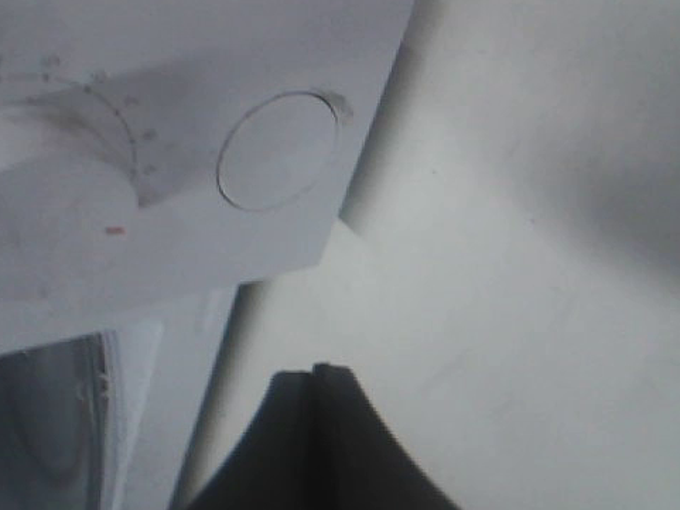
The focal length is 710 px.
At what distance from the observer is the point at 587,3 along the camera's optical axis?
0.492 feet

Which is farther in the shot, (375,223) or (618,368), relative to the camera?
(375,223)

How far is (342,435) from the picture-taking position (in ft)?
0.305

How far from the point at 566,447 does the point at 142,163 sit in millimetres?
117

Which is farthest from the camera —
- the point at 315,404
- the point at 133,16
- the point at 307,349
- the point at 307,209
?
the point at 307,349

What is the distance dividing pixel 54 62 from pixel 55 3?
11 mm

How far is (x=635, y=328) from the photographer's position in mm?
152

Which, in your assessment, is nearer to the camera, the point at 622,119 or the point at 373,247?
the point at 622,119

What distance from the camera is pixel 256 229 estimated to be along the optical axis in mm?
187

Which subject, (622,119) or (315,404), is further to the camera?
(622,119)

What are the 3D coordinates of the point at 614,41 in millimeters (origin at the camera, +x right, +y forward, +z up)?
(56, 146, 43)

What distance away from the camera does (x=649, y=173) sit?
0.144 metres

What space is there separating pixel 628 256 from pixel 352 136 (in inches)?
2.88

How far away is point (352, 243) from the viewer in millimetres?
228

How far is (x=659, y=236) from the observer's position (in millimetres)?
144

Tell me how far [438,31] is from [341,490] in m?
0.137

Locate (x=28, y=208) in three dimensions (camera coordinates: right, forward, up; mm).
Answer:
(-55, 123, 8)

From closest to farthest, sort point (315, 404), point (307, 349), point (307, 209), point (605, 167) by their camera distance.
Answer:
point (315, 404) → point (605, 167) → point (307, 209) → point (307, 349)

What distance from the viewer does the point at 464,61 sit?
17.9 centimetres

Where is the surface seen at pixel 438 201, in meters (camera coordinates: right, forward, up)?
(0.027, 0.194, 0.015)

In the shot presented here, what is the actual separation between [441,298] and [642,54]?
83 mm

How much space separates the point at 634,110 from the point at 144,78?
0.098 m

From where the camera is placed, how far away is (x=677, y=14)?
5.32 inches
